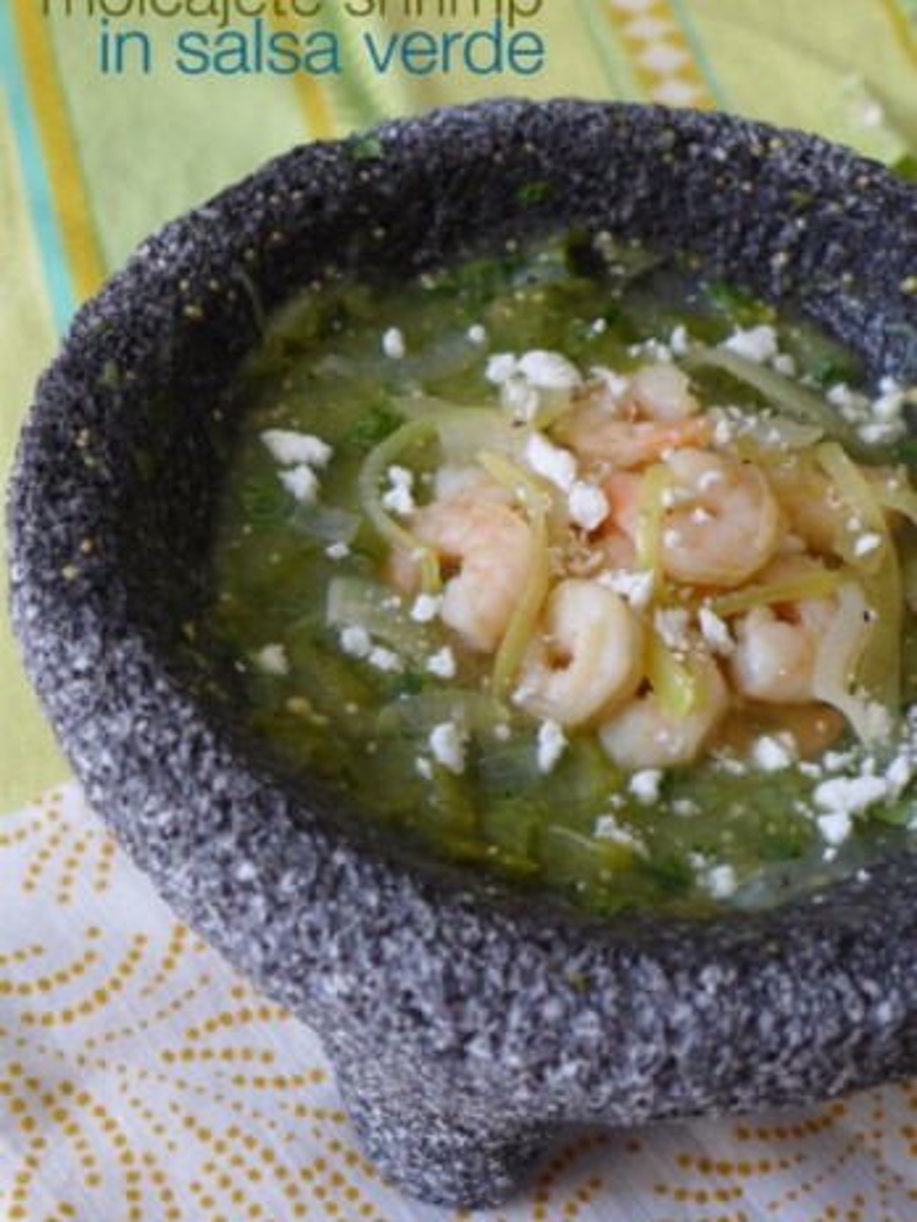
Tell me if the crumbled white cheese at (849, 794) is beyond 130cm from the camera.
No.
Distance of the spot at (802, 991) from the lens? Measure in centimetres.
The depth is 54.5cm.
What is the depth value of the onion strip at (873, 583)? Measure in centimetres.
Close to 61.7cm.
how far is the cooked shrimp at (625, 438) from the sliced onion at (536, 572) in real life
Measure in centimetres.
Around 4.6cm.
Which sits in front relative to the camera, the cooked shrimp at (625, 438) or the spot at (446, 1049)?
The spot at (446, 1049) is nearer the lens.
